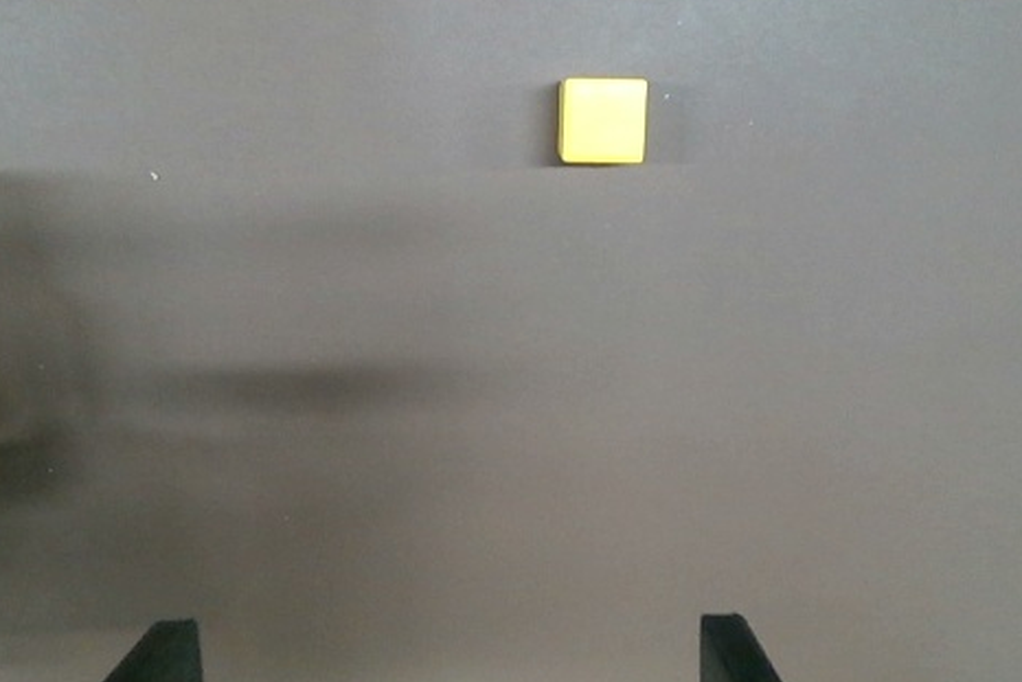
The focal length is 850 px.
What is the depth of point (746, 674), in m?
0.125
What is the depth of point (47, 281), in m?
0.586
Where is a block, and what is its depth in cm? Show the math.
Location: (602, 108)
Edge pixels: (560, 120), (645, 120)
Span in the image = 645 − 560 = 85 px
Actual span ≈ 5.2 cm
Distance = focal length × actual span / span in the image = 850 × 5.2 / 85 = 52.0 cm
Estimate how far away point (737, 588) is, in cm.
64.4
